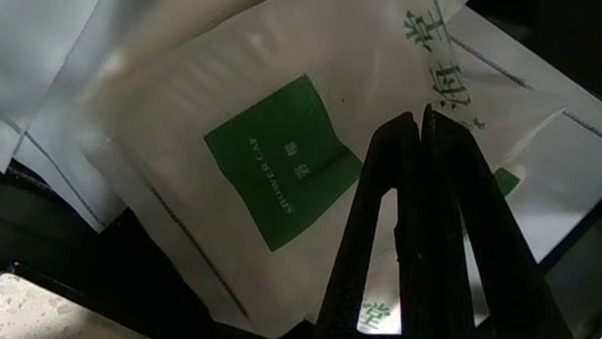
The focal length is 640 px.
point (149, 175) camera distance:
0.148 m
camera range to point (524, 87):
0.147 m
point (71, 166) minus point (571, 15) depth:
0.028 m
point (258, 208) / point (571, 15) distance:
0.082 m
